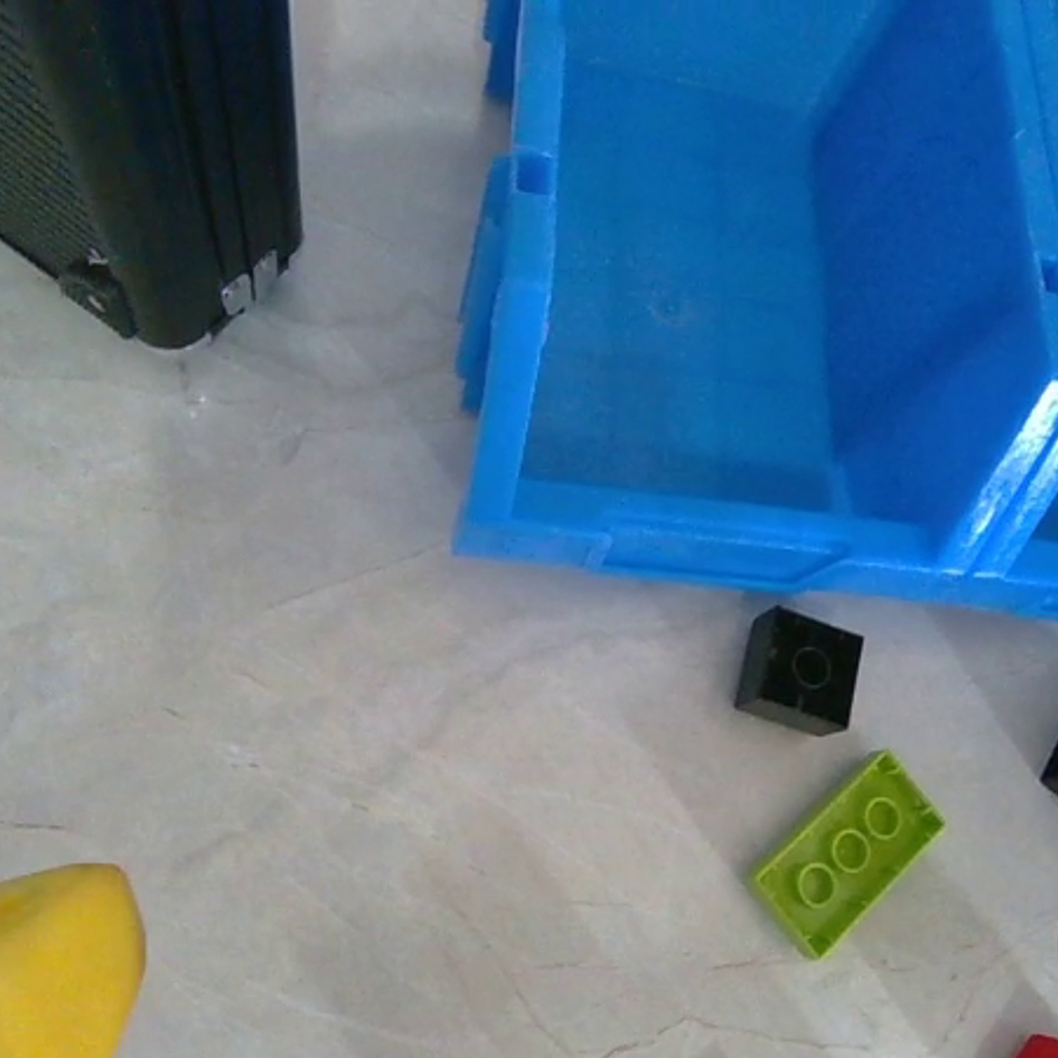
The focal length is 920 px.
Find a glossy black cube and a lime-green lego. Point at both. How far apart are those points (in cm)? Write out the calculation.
Glossy black cube: pixel (801, 667), depth ≈ 29.3 cm
Lime-green lego: pixel (822, 880), depth ≈ 28.7 cm
Difference across the image ≈ 6.6 cm
Depth difference = 29.3 - 28.7 = 0.6 cm
Total distance = sqrt(difference across the image^2 + depth difference^2) = sqrt(6.6^2 + 0.6^2) = 6.6 cm
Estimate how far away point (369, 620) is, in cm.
28.5
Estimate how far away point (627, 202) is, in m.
0.355
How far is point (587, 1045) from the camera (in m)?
0.264
